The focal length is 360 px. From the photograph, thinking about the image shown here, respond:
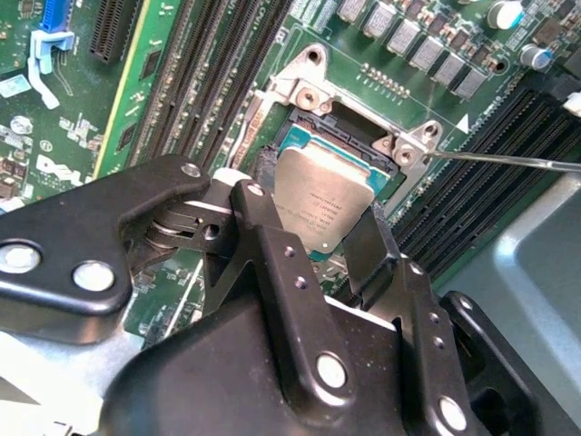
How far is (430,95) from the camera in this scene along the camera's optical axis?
0.14 metres

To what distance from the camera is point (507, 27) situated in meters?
0.12

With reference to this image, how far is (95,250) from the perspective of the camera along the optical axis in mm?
64

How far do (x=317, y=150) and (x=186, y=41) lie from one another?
2.45 inches

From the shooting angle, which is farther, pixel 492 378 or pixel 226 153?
pixel 226 153

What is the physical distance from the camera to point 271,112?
14.3 centimetres

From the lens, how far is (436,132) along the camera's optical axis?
14.6 cm

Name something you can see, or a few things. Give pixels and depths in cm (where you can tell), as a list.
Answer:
- chip (331,191): 14.4 cm
- socket (345,138): 14.6 cm
- thin wire lever (508,160)

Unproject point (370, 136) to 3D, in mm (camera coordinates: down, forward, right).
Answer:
(-32, 146, 33)

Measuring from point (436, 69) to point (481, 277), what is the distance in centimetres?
10.3

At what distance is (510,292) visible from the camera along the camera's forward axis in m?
0.16

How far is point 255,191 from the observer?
0.357ft

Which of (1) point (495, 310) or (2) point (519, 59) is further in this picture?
(1) point (495, 310)

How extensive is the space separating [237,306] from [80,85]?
4.77 inches

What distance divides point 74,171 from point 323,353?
0.489 ft

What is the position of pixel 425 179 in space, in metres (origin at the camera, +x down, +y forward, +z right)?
(-0.016, 0.158, 0.060)

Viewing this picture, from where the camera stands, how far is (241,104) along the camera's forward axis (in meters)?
0.14
